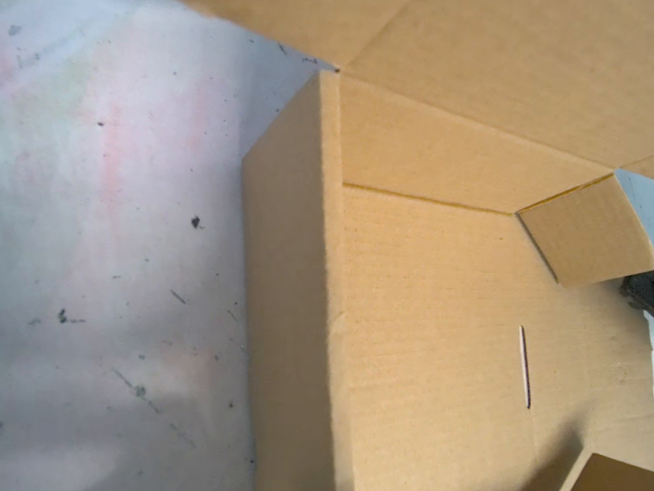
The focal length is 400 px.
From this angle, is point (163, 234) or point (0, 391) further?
point (163, 234)

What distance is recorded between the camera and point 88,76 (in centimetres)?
11.4

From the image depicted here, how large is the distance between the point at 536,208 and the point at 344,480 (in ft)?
0.54

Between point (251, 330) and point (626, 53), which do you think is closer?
point (626, 53)

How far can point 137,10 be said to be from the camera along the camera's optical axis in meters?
0.12

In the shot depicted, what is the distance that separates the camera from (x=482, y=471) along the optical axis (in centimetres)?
16.5

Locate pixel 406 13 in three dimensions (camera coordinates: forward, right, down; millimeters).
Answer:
(67, 13, -34)

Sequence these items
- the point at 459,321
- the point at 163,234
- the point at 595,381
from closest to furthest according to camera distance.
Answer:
the point at 163,234 → the point at 459,321 → the point at 595,381

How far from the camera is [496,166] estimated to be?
143 mm

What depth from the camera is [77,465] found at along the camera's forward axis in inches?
3.72

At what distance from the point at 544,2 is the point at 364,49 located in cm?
2.9

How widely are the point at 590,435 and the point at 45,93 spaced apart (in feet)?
0.92

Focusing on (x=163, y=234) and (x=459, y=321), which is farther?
(x=459, y=321)

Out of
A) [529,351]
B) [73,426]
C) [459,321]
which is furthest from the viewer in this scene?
[529,351]

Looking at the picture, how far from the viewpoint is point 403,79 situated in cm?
8.6

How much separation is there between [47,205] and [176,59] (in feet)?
0.18

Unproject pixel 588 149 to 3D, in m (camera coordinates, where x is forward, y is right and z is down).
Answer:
(0.129, 0.082, -0.027)

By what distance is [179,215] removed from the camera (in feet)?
0.39

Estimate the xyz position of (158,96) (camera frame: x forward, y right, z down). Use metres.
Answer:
(0.123, -0.049, -0.040)

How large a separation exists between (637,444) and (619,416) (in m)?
0.03

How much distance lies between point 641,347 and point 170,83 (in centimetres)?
30.7

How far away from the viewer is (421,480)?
14.6 cm

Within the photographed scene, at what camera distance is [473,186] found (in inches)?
6.29
